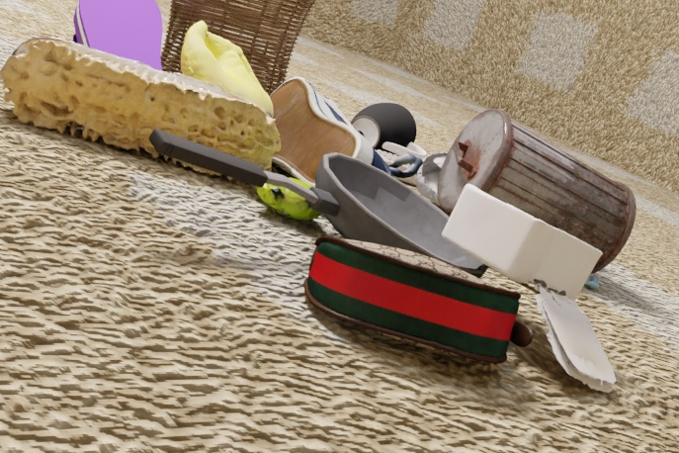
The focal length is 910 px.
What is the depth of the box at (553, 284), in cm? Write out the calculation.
Edge pixels: (455, 203), (615, 380)
Real span ≈ 19.5 cm
Span in the image = sqrt((615 - 455)^2 + (380 - 203)^2) = 239 px
Distance from the camera = focal length * real span / span in the image = 910 * 19.5 / 239 = 74.2 cm
